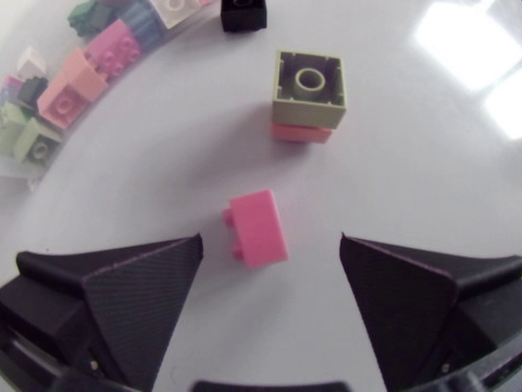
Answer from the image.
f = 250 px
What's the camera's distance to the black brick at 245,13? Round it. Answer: 14 cm
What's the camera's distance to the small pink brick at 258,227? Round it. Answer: 10 cm
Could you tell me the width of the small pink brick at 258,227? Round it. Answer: 2 cm
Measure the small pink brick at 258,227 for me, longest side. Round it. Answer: 3 cm
